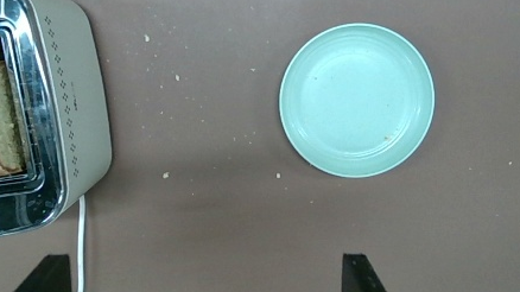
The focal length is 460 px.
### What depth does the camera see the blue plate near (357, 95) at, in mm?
597

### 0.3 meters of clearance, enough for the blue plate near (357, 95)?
Yep

